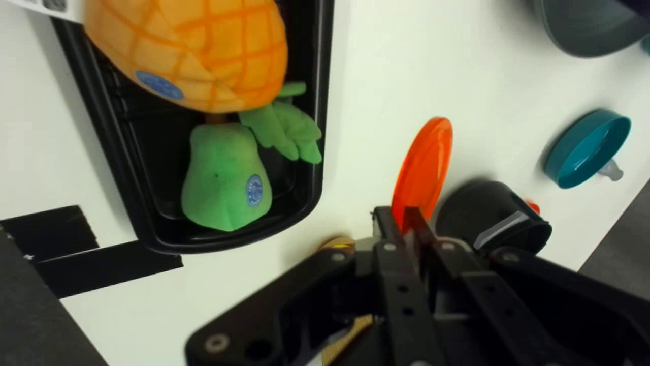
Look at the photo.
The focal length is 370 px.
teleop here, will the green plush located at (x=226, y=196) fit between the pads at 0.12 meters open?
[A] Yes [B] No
[A] Yes
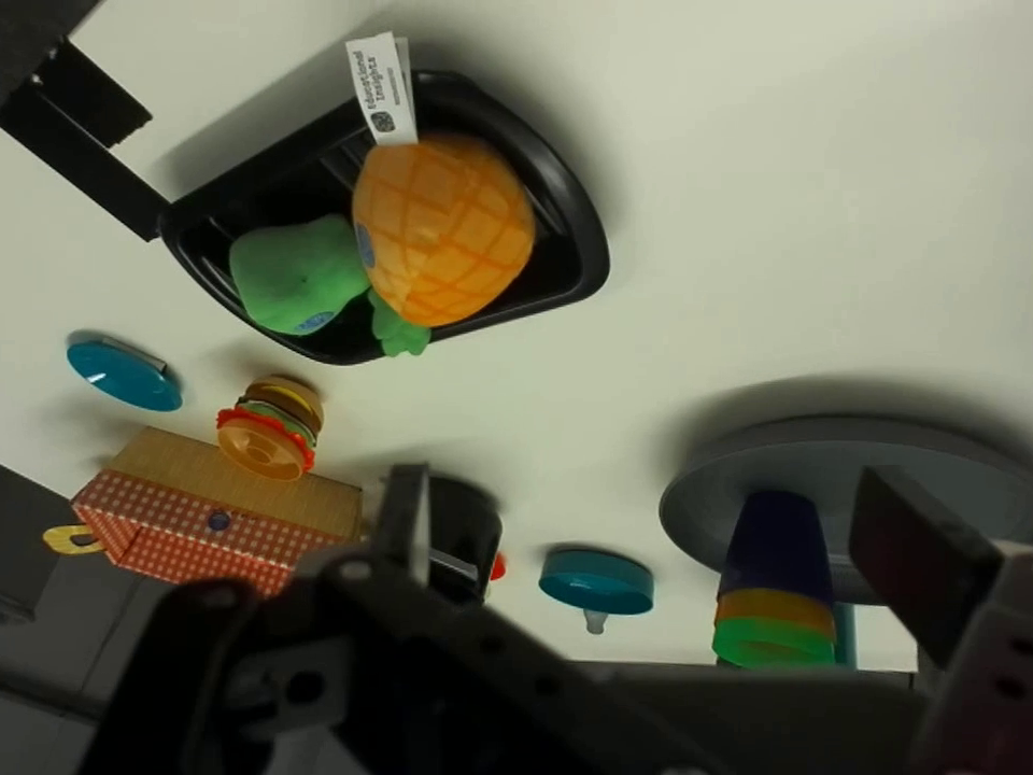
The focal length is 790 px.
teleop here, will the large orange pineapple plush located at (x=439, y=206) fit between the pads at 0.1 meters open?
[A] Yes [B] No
[A] Yes
